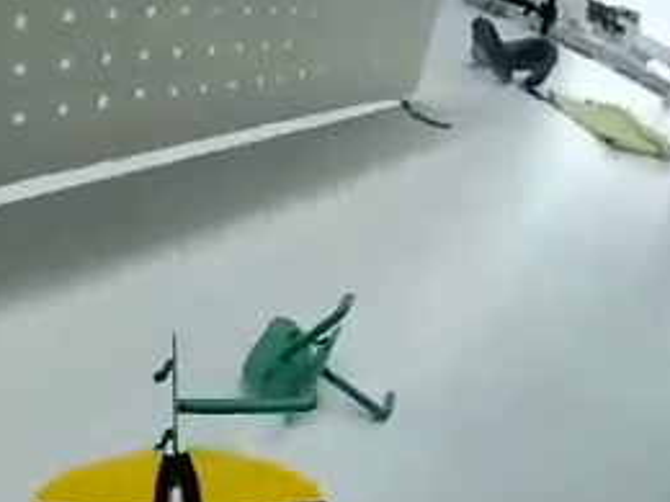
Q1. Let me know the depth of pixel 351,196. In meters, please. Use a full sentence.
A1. Pixel 351,196 appears at a camera distance of 0.376 m.

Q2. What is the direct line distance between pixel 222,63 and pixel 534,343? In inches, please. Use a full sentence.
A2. The distance of pixel 222,63 from pixel 534,343 is about 10.2 in.

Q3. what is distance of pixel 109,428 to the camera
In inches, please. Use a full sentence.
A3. Pixel 109,428 lies at roughly 7.0 in from the camera.

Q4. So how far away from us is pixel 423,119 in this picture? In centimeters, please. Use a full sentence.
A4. The camera is separated from pixel 423,119 by 55.6 cm.

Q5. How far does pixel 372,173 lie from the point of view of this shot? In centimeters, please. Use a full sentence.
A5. The distance between the lens and pixel 372,173 is 41.4 cm.

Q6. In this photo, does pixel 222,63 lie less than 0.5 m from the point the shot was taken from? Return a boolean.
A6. True

